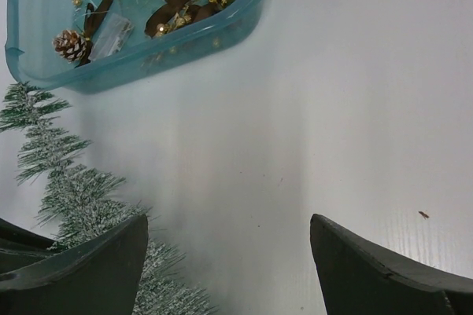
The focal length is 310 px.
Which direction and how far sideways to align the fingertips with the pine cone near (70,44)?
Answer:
8.9 in to the left
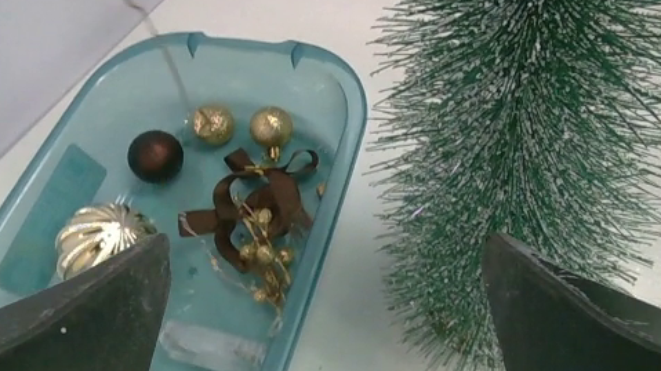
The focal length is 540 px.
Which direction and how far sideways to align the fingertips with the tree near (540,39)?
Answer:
2.7 in to the right
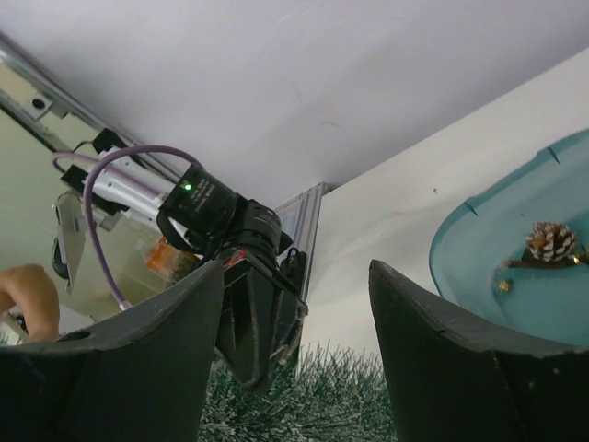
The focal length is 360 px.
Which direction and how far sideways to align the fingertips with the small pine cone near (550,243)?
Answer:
10.4 in to the right
